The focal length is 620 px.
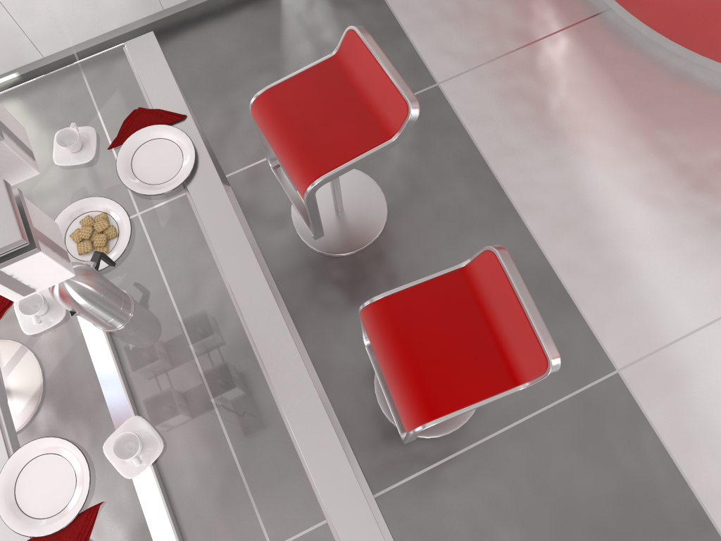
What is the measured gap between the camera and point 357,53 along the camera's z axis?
2.02 meters

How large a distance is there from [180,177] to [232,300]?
0.37 meters

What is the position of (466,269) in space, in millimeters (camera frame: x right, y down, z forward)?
(311, -3, 1834)

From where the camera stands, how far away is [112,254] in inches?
62.9

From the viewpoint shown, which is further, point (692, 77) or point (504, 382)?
point (692, 77)

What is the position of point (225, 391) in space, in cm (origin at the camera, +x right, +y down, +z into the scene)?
(-32, 29, 149)

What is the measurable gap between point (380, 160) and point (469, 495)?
4.76ft

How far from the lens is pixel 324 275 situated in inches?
104

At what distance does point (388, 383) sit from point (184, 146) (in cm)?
87

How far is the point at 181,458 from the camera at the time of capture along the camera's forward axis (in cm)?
144

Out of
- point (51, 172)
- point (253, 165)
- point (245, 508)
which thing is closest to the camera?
point (245, 508)

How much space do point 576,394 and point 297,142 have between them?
1441 mm

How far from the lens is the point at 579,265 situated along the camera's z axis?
2.61m

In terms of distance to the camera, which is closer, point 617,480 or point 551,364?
point 551,364

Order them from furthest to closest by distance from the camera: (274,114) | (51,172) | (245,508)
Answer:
(274,114) > (51,172) > (245,508)

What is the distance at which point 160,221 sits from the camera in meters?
1.64

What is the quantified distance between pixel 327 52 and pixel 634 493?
7.60ft

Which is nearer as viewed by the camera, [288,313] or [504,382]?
[504,382]

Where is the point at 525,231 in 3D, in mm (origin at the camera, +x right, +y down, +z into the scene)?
(705, -167, 2667)

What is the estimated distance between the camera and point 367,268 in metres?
2.63

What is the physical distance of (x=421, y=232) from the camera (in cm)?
268

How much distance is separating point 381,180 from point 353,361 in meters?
0.82

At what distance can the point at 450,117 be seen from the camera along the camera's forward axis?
2.86 m
